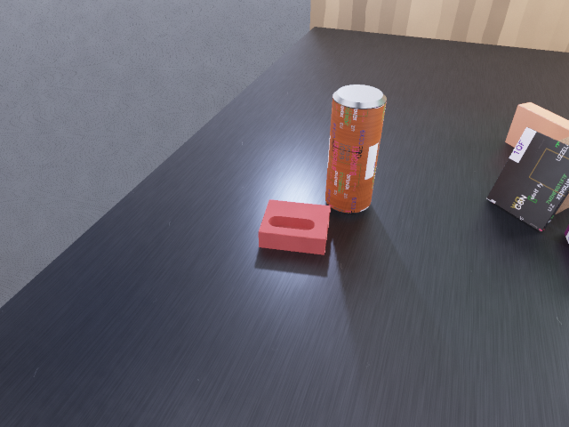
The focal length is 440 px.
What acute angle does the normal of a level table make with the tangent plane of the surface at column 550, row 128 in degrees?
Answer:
Roughly 0°
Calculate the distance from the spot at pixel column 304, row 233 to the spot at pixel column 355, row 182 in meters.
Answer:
Roughly 0.081 meters
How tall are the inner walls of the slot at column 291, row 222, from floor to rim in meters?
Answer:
Roughly 0.012 meters
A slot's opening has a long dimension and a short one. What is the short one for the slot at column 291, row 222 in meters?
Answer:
Roughly 0.018 meters
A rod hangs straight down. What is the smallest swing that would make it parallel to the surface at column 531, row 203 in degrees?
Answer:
Roughly 19°
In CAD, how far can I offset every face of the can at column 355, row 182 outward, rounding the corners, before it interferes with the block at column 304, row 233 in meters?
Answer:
Roughly 0.015 meters
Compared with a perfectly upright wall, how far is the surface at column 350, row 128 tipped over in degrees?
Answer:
Roughly 0°
